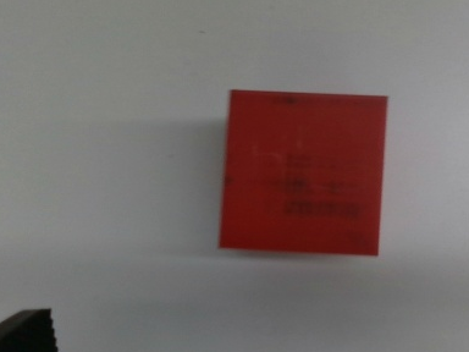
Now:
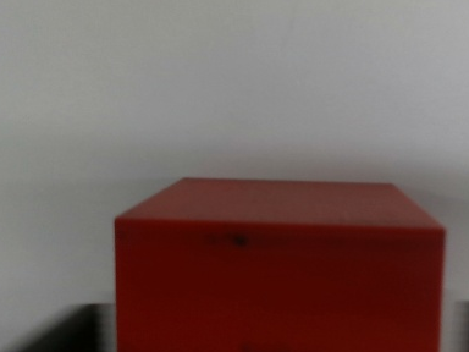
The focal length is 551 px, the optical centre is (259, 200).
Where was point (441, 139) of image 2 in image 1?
out of view
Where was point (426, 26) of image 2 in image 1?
out of view
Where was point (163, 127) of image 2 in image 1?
out of view
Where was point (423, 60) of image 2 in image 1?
out of view
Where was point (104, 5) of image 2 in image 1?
out of view
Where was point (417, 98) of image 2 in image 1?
out of view
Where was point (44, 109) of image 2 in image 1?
out of view
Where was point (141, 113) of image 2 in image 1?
out of view
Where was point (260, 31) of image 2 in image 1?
out of view
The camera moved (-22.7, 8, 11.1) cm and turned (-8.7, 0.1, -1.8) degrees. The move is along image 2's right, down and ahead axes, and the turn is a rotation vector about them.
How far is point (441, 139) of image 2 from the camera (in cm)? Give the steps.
Match in image 1: out of view, so can't triangulate
Estimated depth ≈ 12.2 cm
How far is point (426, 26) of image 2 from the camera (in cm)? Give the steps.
Match in image 1: out of view, so can't triangulate
Estimated depth ≈ 12.0 cm
